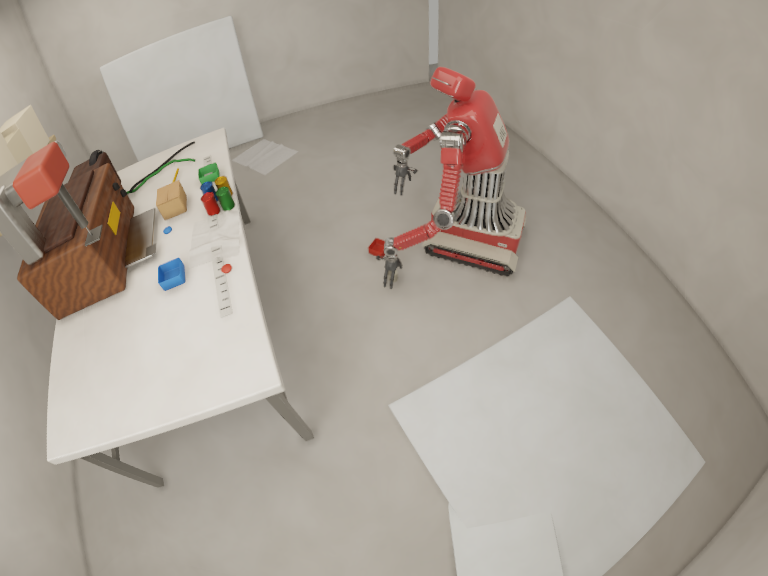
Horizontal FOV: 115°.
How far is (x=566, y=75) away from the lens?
7.359 ft

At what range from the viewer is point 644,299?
1981mm

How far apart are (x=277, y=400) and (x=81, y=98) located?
11.028ft

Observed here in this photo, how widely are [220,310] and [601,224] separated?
243.9cm

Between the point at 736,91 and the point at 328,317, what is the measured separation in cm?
250.5

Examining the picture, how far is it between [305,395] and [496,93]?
3014 mm

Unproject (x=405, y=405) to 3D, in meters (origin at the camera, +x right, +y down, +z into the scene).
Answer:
(0.100, 0.544, 1.716)

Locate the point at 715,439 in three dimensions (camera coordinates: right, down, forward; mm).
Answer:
(1795, 820, 1408)

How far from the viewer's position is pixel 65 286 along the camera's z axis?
113.4cm

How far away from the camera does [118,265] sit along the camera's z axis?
4.203ft

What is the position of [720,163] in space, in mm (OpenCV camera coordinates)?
(1801, -666, 1414)

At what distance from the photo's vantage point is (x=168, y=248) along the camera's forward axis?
1424 mm

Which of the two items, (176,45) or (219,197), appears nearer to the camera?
(219,197)

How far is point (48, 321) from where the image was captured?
1.75 m

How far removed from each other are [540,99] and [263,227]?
2.33 metres

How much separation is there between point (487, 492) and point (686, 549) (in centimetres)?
111.7

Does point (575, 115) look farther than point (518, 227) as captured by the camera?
Yes

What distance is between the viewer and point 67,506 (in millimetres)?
1287

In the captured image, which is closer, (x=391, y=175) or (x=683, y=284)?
(x=683, y=284)

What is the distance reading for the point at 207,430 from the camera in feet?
5.48

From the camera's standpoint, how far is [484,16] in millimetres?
2717

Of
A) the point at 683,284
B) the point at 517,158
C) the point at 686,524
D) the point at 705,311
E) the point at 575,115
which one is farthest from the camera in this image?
the point at 517,158

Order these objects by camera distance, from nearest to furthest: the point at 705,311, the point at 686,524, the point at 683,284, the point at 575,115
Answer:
1. the point at 686,524
2. the point at 705,311
3. the point at 683,284
4. the point at 575,115
